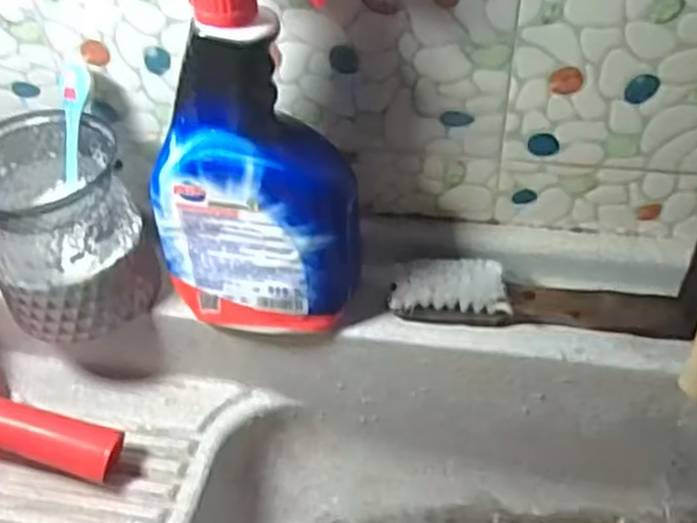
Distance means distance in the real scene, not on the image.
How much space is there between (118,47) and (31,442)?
0.261 metres

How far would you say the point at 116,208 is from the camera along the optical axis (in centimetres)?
49.6

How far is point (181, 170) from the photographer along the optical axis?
1.459 ft

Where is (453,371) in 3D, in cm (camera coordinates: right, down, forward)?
(7.1, 7.5, 52.9)

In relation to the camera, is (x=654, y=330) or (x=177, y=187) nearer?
(x=177, y=187)

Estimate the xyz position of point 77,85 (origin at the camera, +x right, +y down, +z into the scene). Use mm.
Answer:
(-175, -113, 495)

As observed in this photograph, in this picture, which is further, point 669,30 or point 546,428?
point 546,428

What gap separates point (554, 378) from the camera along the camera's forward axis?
516 millimetres

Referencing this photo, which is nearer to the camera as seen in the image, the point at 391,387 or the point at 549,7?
the point at 549,7

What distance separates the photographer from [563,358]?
501 mm

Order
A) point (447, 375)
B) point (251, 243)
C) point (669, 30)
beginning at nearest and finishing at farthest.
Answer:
point (669, 30) < point (251, 243) < point (447, 375)

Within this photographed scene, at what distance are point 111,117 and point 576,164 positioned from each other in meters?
0.315

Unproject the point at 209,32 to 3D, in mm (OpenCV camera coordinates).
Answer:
(-71, -117, 396)

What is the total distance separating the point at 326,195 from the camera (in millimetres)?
465

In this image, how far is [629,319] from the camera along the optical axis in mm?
503

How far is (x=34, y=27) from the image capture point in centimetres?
49.9

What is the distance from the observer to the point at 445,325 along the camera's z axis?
1.711 feet

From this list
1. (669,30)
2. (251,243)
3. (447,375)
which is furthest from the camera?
(447,375)

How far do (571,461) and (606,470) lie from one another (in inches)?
0.99

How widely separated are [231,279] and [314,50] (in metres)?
0.153

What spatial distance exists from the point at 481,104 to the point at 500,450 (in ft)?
0.852

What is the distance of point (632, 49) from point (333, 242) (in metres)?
0.203

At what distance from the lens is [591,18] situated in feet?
1.407
